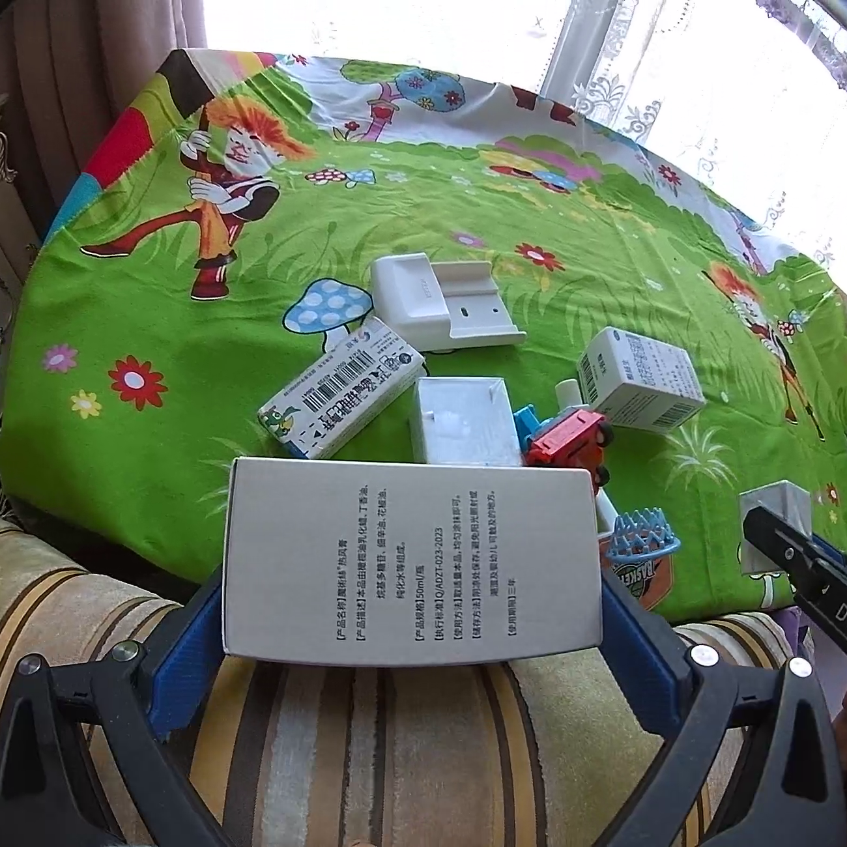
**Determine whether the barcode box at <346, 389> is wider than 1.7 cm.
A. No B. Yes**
B. Yes

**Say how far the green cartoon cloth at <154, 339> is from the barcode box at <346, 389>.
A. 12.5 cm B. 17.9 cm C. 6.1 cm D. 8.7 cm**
A. 12.5 cm

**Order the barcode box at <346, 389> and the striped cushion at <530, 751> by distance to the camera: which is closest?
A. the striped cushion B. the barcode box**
A. the striped cushion

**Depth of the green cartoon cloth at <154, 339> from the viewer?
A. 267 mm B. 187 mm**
B. 187 mm

